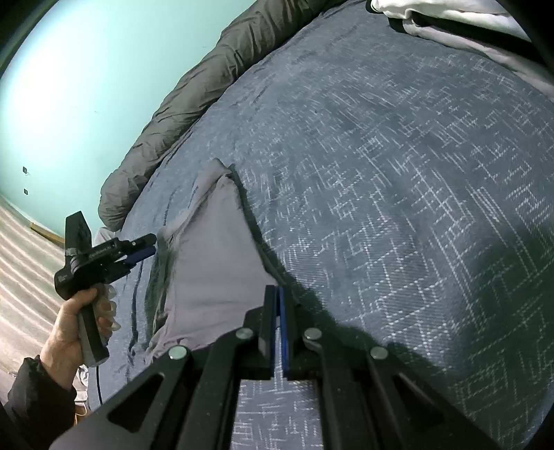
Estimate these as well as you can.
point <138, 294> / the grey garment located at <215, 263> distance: 31 centimeters
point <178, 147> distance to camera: 73 centimeters
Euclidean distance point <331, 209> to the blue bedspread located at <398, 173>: 5 centimeters
